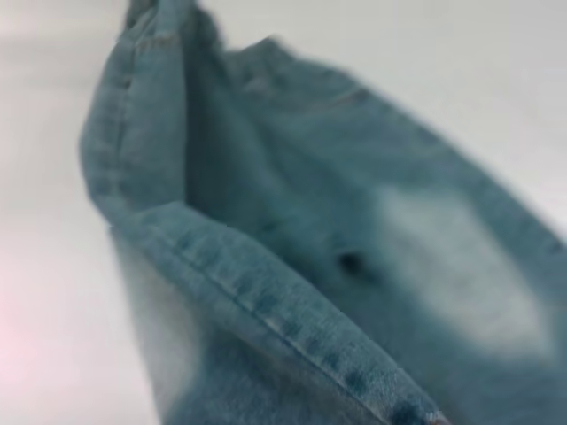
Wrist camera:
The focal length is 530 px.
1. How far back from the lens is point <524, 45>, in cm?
63.3
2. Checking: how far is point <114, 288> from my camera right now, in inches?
13.7
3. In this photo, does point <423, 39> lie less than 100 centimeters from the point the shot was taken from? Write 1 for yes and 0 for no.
1
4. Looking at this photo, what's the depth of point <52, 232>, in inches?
15.0
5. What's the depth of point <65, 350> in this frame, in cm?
31.7
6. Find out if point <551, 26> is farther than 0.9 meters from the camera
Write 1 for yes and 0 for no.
0
